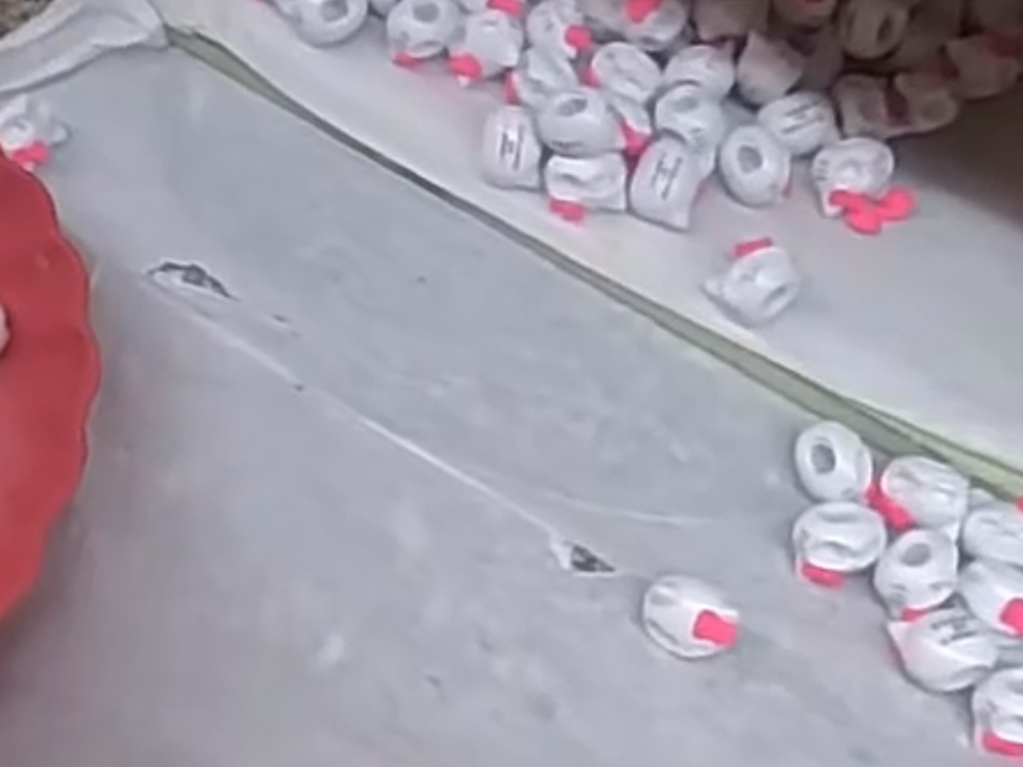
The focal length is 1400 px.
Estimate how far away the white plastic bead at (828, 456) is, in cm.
42.5
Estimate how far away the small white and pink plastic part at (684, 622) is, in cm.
39.9
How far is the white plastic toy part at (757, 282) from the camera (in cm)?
43.8
